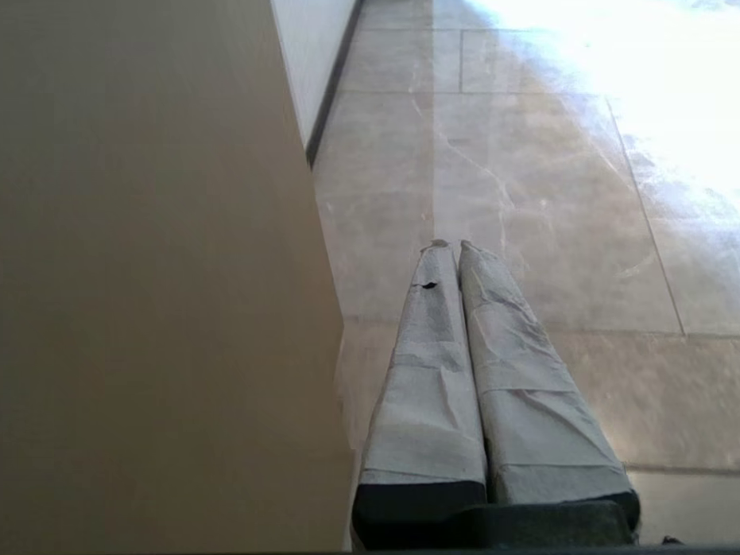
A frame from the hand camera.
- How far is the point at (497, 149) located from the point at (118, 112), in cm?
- They're about 117.2 cm apart.
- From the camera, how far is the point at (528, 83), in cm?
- It's roughly 149.7 cm from the lens.
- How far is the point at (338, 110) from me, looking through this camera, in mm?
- Around 1477 mm.
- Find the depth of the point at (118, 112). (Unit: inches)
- 9.3 in.
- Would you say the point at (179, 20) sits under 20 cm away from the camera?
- No.
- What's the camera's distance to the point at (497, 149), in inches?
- Depth: 51.0 in.
